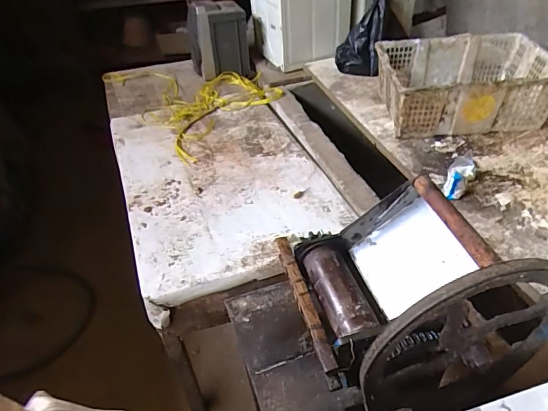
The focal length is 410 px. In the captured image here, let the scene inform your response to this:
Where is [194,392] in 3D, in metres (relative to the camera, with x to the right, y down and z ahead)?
(-0.222, 0.520, 1.091)

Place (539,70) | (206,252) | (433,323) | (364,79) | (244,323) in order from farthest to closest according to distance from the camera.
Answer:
(364,79) > (539,70) > (206,252) > (244,323) > (433,323)

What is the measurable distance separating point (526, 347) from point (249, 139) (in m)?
1.024

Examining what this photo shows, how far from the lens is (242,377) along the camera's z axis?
1276 mm

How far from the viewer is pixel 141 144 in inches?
53.69

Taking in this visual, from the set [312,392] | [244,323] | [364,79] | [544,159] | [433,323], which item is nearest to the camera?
[433,323]

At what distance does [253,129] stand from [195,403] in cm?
87.8

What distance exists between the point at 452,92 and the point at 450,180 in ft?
0.961

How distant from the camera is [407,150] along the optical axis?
3.846 ft

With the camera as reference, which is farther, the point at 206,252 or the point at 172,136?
the point at 172,136

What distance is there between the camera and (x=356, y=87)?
4.827ft

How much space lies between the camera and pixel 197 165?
1237 millimetres

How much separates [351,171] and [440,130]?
0.976 feet

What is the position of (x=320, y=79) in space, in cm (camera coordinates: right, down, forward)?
(18.1, -48.3, 161.6)

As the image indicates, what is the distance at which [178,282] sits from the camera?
0.885 meters

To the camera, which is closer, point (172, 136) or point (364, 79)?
point (172, 136)

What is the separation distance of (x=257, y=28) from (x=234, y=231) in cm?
121.0

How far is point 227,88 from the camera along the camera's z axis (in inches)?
64.35

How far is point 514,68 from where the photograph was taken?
1.372 meters

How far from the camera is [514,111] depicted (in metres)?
1.155

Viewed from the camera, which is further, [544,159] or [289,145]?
[289,145]

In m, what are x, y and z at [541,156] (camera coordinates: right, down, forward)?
(0.725, -0.132, 1.098)

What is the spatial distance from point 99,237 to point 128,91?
788 mm
